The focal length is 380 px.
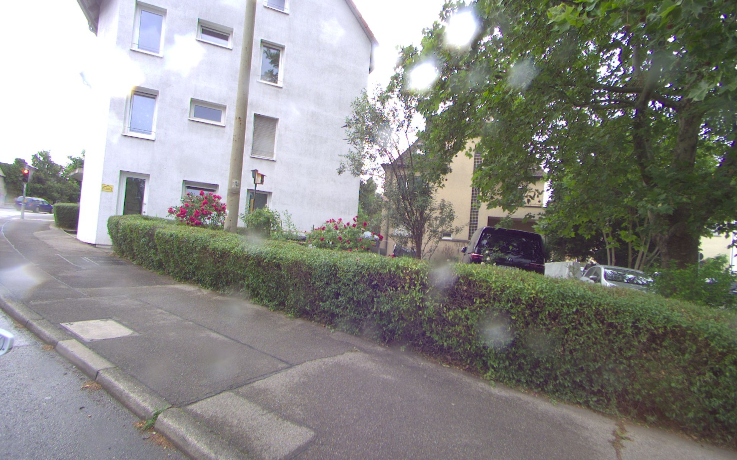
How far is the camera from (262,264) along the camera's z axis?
6.06 metres

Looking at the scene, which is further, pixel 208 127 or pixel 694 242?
pixel 208 127

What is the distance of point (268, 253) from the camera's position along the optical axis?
597 cm

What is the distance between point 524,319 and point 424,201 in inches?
134

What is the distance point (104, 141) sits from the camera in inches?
483

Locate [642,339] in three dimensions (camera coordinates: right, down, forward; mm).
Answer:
(2417, 845, 3362)

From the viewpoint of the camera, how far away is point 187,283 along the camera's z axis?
25.1 feet

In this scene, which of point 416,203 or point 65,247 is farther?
point 65,247

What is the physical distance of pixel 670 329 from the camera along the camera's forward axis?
3.16 metres

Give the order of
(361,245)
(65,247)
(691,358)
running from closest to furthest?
(691,358) < (361,245) < (65,247)

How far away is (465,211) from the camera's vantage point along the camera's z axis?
26310 mm

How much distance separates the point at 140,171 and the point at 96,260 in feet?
13.9

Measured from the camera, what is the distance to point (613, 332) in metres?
3.47

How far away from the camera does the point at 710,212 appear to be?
701cm

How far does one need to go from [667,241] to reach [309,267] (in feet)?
24.3

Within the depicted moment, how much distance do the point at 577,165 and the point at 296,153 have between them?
10598 millimetres

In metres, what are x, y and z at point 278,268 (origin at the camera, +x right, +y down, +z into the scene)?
(-1.43, 0.42, 5.95)

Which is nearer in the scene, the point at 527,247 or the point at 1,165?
the point at 527,247

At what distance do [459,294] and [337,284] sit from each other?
5.92 feet

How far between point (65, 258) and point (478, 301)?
32.6 feet

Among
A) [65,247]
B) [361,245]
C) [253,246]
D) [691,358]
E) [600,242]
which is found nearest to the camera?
[691,358]

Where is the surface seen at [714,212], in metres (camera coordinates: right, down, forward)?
(6.22, -0.48, 6.84)

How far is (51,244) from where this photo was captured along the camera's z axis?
11.7 metres
